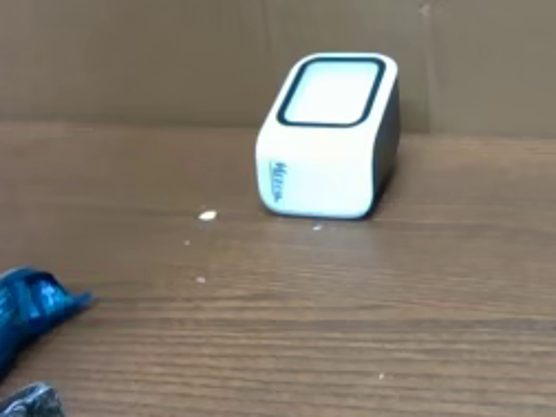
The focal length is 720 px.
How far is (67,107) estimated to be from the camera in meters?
0.82

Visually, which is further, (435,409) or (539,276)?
(539,276)

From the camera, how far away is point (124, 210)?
23.78 inches

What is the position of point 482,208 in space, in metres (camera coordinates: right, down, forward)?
(0.151, 0.000, 0.515)

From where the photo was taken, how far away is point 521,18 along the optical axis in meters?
0.57

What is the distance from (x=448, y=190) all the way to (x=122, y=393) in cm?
27.6

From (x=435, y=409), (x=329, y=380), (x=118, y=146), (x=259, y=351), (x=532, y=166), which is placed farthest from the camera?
(x=118, y=146)

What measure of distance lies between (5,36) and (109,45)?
12.7 centimetres

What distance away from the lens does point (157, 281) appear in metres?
0.50

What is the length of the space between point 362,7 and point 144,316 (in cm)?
33.3

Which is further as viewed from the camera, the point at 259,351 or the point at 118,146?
the point at 118,146

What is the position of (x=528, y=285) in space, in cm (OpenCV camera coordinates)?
(15.3, 4.8, 42.2)

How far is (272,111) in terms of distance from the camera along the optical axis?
555 mm

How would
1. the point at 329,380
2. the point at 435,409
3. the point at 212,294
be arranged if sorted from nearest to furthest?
the point at 435,409
the point at 329,380
the point at 212,294

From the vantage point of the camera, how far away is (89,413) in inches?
15.64

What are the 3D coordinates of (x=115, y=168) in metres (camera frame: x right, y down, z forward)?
(-0.142, -0.037, 0.682)

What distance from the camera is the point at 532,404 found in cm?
34.0

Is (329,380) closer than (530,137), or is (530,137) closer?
(329,380)

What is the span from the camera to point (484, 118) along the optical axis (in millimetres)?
629

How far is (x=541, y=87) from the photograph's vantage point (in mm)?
593

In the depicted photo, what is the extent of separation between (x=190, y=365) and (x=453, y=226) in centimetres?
20.4

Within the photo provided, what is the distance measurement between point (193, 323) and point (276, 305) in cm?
5.0

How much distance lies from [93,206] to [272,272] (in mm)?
199
